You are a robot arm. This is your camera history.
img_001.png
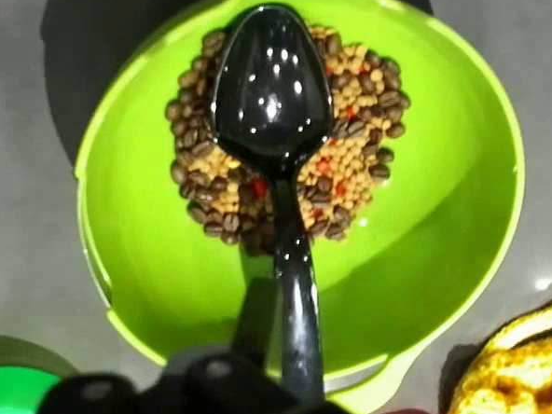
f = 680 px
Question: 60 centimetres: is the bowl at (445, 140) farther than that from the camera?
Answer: no

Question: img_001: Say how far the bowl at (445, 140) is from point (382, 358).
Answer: 10.9 centimetres

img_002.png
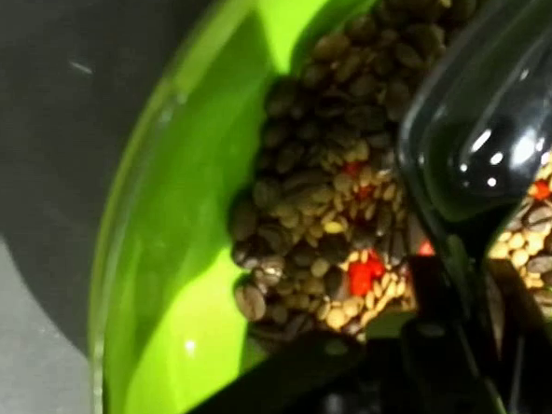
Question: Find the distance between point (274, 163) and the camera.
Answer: 18.6 centimetres

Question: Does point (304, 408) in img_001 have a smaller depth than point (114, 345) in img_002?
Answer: yes

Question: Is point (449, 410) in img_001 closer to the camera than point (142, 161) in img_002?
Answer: no

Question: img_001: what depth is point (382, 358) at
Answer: 31.9 centimetres

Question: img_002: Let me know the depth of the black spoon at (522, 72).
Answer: 13.3 centimetres

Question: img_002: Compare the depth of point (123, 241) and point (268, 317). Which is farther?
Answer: point (268, 317)

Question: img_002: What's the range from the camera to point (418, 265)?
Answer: 16.0 centimetres

